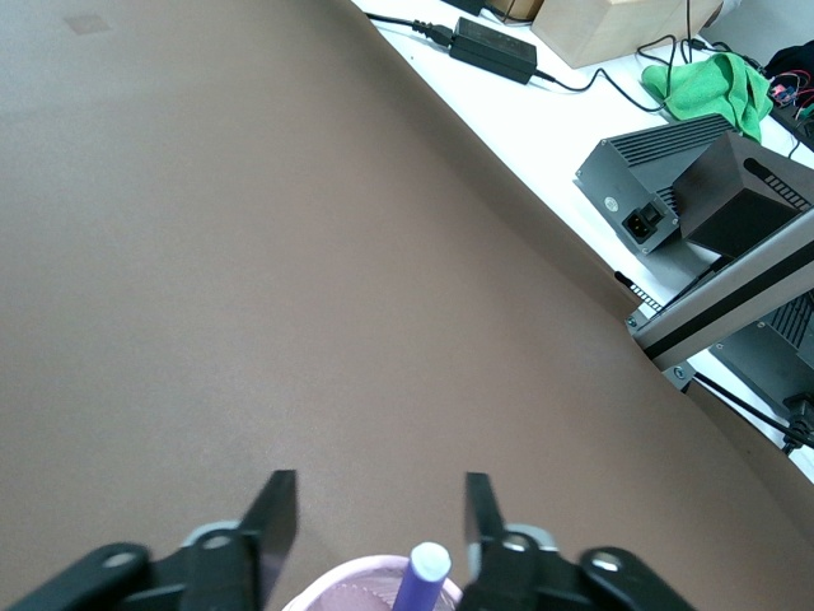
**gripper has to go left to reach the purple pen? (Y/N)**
N

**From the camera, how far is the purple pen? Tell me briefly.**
The range from the camera to the purple pen is 14.9 cm.

